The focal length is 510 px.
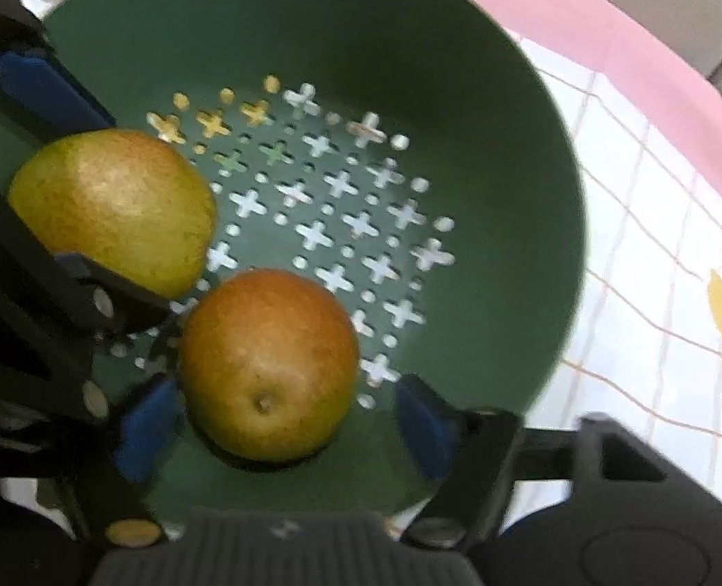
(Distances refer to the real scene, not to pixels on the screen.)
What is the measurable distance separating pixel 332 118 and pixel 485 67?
0.08 metres

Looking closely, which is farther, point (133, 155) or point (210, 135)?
point (210, 135)

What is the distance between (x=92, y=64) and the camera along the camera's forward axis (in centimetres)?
15.7

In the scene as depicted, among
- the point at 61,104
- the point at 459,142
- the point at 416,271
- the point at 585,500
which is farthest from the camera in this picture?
the point at 416,271

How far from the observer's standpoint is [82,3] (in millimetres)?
137

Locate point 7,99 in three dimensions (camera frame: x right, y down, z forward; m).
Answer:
(-0.112, -0.062, 0.129)

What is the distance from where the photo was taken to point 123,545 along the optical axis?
0.170 feet

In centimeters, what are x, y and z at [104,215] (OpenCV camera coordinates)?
(-7.1, -2.1, 13.0)

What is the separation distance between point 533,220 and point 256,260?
0.11 m

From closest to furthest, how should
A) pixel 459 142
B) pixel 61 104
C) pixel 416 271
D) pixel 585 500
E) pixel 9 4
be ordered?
pixel 585 500 < pixel 9 4 < pixel 61 104 < pixel 459 142 < pixel 416 271

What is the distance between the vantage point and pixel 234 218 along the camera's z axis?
20.8cm

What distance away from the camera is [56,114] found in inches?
5.34

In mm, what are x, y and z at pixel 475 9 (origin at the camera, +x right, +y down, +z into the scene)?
(43, -97, 157)

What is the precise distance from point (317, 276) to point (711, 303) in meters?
0.23

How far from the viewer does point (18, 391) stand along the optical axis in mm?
62

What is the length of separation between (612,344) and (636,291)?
3.7 centimetres

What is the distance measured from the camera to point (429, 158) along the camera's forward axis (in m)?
0.21

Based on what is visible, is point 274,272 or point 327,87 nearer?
point 274,272

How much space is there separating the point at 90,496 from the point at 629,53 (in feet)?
1.22

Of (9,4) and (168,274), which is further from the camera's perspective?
(168,274)

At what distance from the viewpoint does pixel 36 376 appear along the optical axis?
2.70 inches

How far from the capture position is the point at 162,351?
178 mm

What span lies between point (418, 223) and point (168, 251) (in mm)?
114
